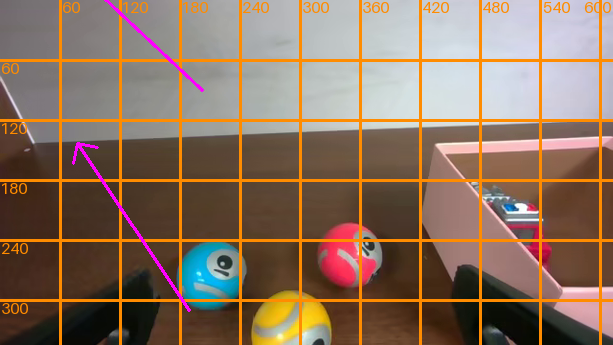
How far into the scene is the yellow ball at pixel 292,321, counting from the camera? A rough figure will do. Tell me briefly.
The yellow ball at pixel 292,321 sits about 21 centimeters away.

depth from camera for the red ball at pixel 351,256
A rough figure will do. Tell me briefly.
I'd estimate 27 centimeters.

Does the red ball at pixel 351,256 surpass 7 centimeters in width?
No.

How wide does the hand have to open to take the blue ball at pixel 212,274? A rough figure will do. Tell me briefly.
Best guess: 6 centimeters.

